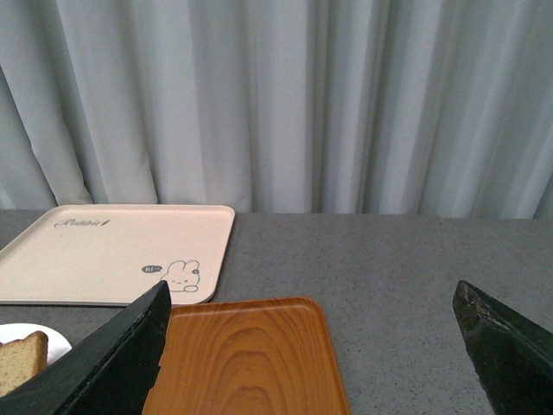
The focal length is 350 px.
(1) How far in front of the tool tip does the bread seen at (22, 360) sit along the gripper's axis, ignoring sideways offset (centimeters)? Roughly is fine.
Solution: 14 cm
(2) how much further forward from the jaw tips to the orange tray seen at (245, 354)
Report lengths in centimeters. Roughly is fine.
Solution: 19 cm
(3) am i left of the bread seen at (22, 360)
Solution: No
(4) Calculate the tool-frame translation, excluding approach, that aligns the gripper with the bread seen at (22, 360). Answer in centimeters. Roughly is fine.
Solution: Left by 26 cm / down by 23 cm
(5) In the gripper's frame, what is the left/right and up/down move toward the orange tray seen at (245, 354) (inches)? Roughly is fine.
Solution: Left by 2 in / down by 11 in
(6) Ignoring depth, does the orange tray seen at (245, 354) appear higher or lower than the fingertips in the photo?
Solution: Lower
